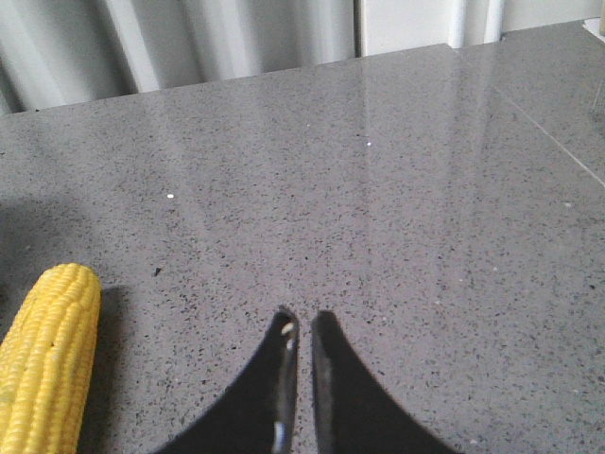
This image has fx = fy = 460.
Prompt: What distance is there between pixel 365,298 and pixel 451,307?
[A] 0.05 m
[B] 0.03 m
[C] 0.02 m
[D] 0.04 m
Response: [A] 0.05 m

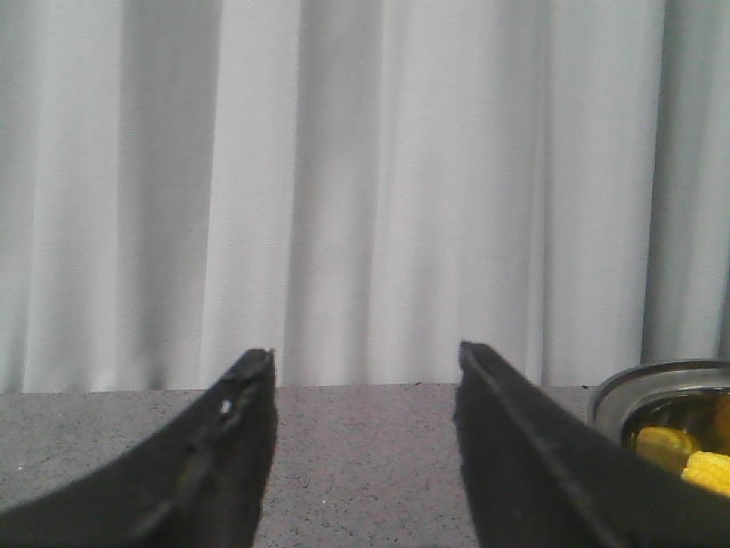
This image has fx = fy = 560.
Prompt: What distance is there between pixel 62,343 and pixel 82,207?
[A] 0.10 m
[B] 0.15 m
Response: [B] 0.15 m

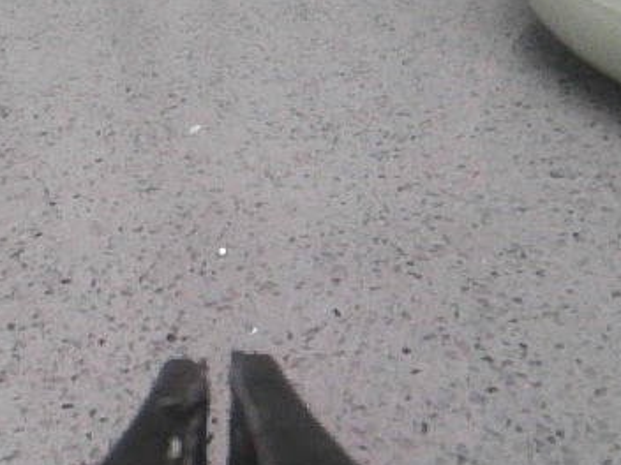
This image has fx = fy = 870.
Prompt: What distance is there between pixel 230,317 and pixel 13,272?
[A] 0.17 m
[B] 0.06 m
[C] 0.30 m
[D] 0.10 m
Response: [B] 0.06 m

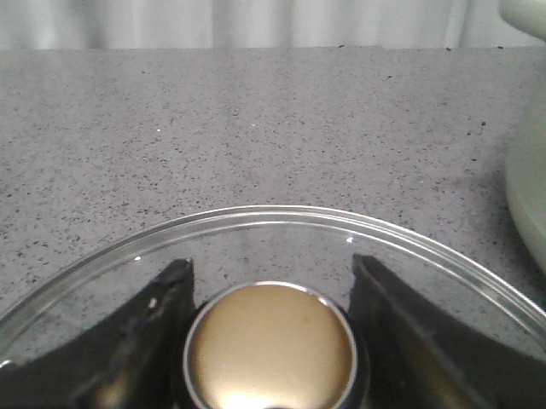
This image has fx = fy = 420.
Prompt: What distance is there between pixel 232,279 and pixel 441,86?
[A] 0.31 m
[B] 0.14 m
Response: [A] 0.31 m

